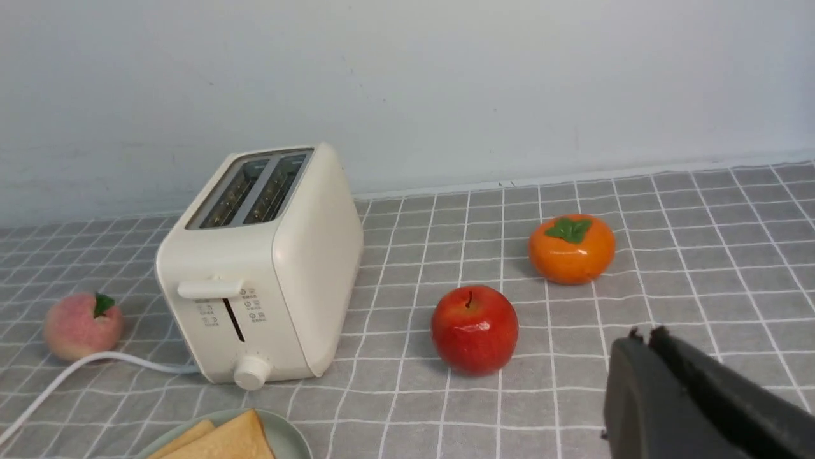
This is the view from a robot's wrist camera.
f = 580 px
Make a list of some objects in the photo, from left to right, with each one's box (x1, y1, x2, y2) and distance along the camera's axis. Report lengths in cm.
- pink peach: [43, 292, 124, 361], 63.3 cm
- bread slice: [147, 419, 215, 459], 51.8 cm
- white toaster: [155, 143, 363, 390], 49.1 cm
- red apple: [431, 285, 519, 376], 50.8 cm
- orange persimmon: [528, 214, 616, 285], 59.9 cm

